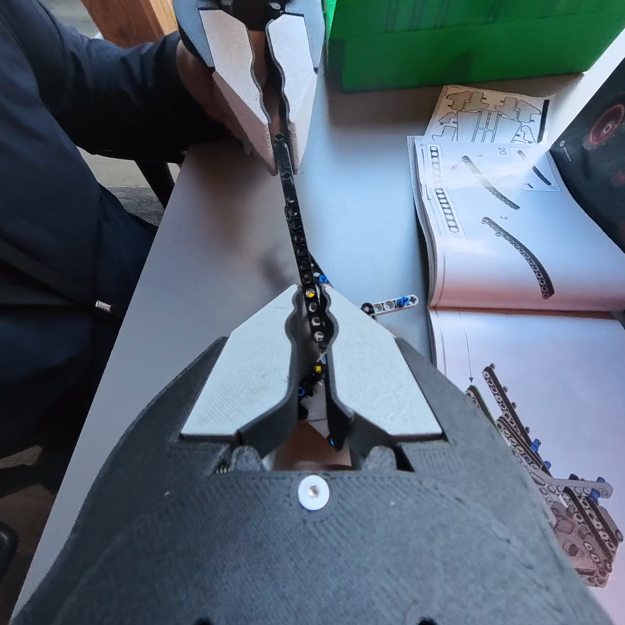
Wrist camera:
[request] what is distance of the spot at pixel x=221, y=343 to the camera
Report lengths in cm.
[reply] Its depth is about 9.3 cm.
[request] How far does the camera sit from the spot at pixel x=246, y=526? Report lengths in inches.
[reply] Somewhere near 1.8 in.
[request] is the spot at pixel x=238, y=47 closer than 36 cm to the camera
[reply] Yes.
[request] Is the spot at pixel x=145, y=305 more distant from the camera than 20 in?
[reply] No.
